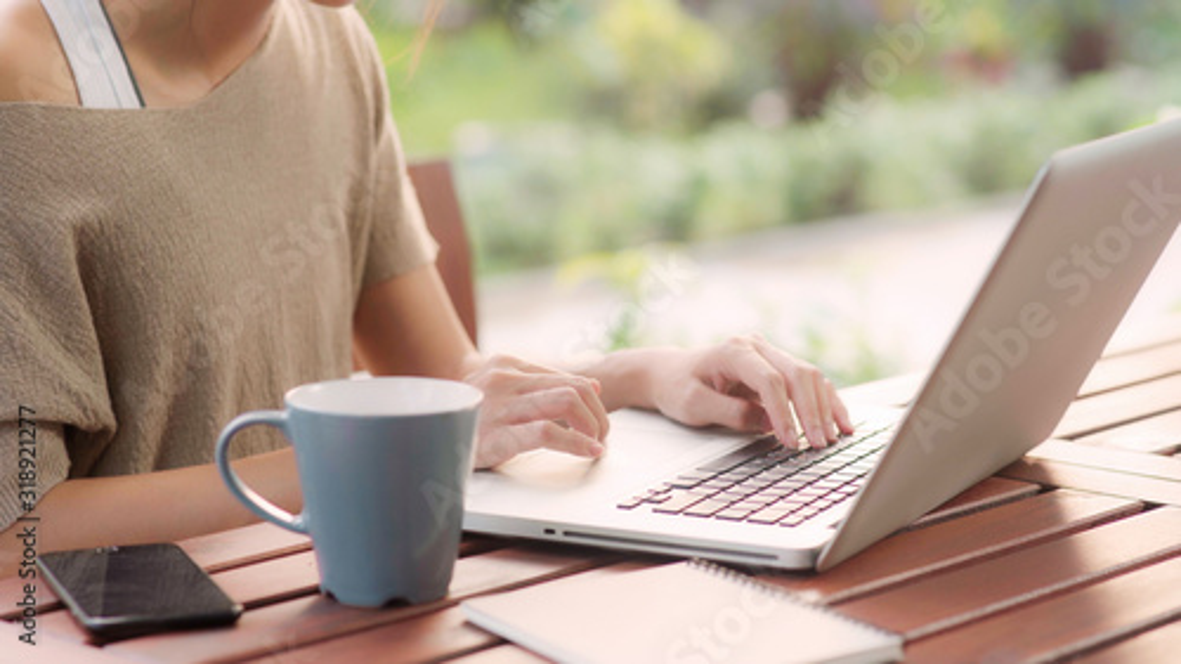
- Tell me the width of the blue ceramic mug in the real world.
- roughly 4.1 inches
- In this picture, how far from the camera is the smartphone?
- roughly 41.3 inches
- Which one's further back, the laptop keyboard or the blue ceramic mug?
- the laptop keyboard
